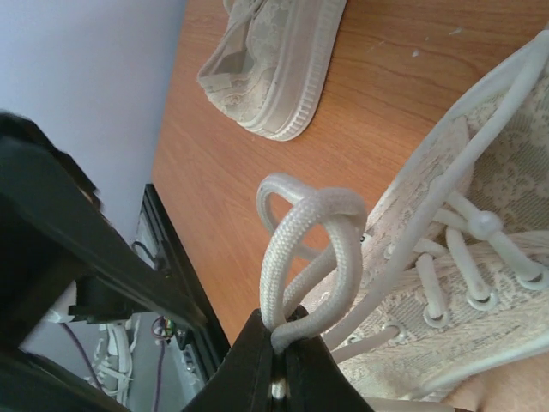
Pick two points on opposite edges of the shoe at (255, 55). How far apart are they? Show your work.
Physical size ≈ 9.0 cm
Edges: (218, 45), (325, 74)
Size in the image = √((325 − 218)² + (74 − 45)²) = 111 px
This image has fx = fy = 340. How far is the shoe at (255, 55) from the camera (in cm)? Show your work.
Distance = focal length × physical size ÷ size in the image = 340 × 9.0 ÷ 111 = 27.6 cm
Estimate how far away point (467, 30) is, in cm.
17.6
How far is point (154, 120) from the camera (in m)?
0.707
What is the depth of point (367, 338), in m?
0.125
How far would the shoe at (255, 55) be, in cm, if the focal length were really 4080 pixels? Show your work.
Distance = focal length × physical size ÷ size in the image = 4080 × 9.0 ÷ 111 = 330.8 cm
